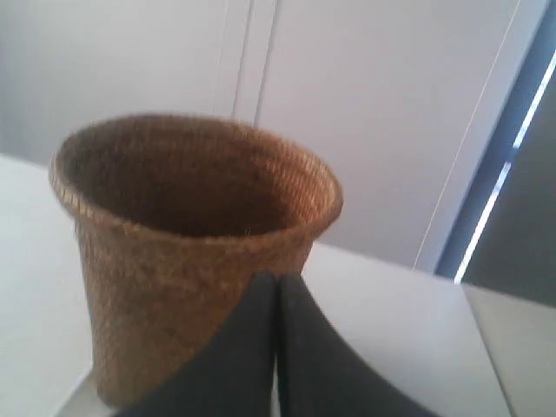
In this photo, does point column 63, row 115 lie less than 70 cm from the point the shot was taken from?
no
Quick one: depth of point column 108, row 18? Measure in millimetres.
Estimated at 1077 mm.
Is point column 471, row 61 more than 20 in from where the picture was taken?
yes
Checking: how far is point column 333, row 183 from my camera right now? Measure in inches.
The depth is 16.5 in.
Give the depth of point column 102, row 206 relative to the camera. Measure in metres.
It's about 0.444 m away.
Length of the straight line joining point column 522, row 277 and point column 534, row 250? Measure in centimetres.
Estimated: 7.1 cm.
